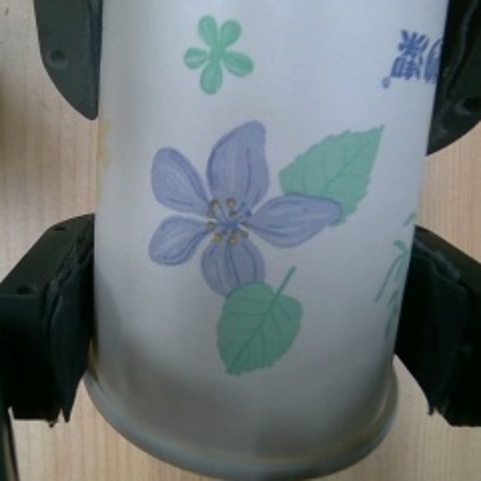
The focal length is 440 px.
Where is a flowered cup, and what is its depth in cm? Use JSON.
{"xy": [265, 97], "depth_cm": 4.9}
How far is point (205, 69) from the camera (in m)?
0.05
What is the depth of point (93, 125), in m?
0.17
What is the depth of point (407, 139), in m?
0.06
